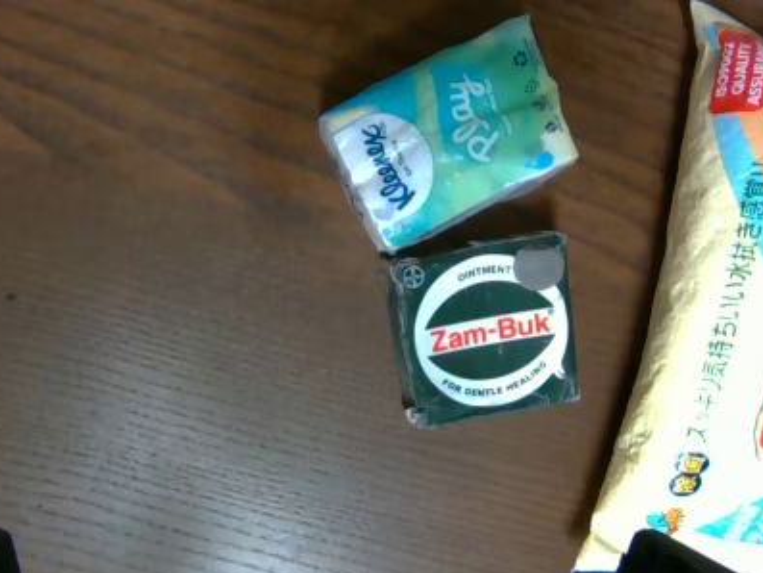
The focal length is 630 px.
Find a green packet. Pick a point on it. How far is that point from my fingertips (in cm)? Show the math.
Where the fingertips would meet: pixel (308, 568), depth ≈ 9.5 cm
Green packet: pixel (448, 137), depth ≈ 20.3 cm
Forward = object depth - fingertip depth = 20.3 - 9.5 = 10.8 cm
Right of the fingertips ≈ 4.5 cm
Down from the fingertips ≈ -10.2 cm
Total distance = sqrt(forward^2 + right^2 + down^2) = sqrt(10.8^2 + 4.5^2 + (-10.2)^2) = 15.5 cm
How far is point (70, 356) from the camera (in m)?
0.25
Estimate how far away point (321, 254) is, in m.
0.24
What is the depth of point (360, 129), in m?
0.20
